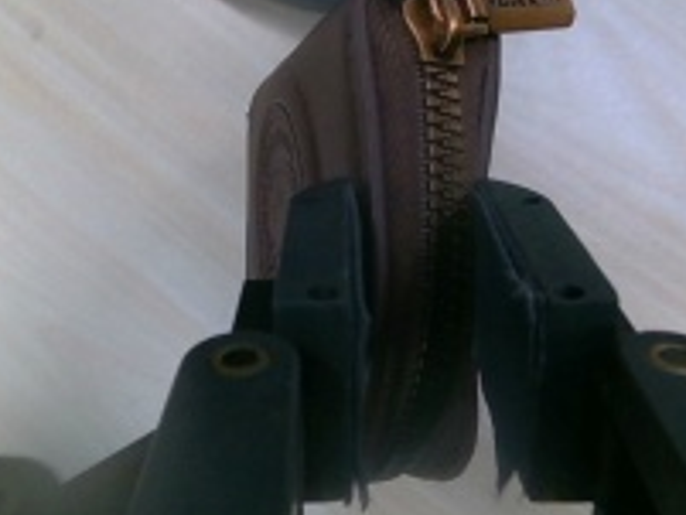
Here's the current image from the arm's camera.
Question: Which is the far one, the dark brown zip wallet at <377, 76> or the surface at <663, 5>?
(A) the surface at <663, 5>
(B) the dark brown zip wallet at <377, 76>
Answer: A

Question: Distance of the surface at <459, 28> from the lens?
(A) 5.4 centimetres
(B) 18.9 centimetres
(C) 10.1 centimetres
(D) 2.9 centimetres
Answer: C

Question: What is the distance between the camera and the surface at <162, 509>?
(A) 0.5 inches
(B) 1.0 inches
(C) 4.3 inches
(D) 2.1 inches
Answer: D

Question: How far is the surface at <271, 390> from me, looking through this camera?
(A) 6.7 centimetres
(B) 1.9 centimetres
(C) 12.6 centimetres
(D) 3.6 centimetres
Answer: A

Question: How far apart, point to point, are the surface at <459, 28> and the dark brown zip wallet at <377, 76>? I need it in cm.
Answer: 1.3 centimetres

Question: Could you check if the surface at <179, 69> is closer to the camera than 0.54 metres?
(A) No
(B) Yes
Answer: B

